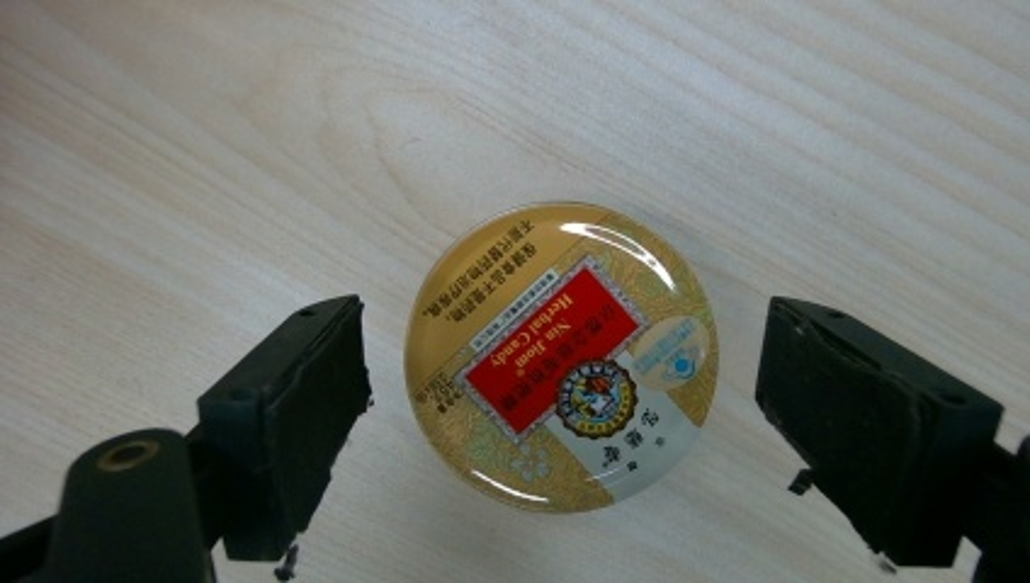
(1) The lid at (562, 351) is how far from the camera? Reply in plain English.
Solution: The distance from the camera to the lid at (562, 351) is 11.7 cm.
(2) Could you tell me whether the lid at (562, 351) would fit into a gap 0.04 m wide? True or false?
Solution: false
